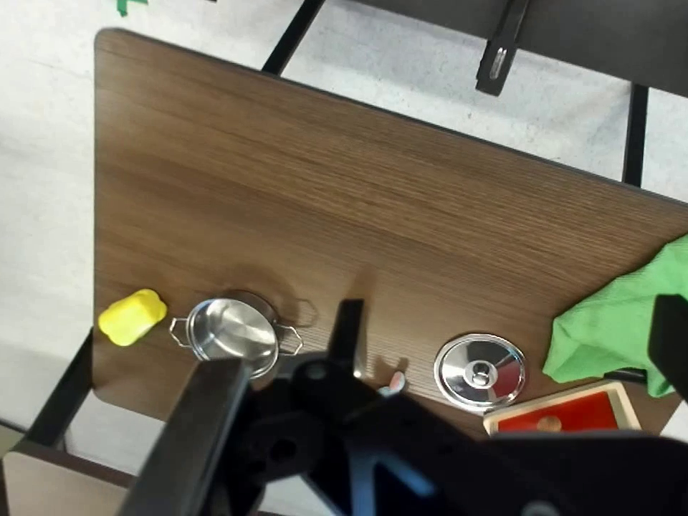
(1) Suppose the metal lid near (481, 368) and a cup placed at the exact middle of the image trade positions. Which way does the metal lid travel, right or left?
Solution: Left
(2) Gust hitting the metal lid on its outward-facing side: would it move right or left in the photo?
Solution: Left
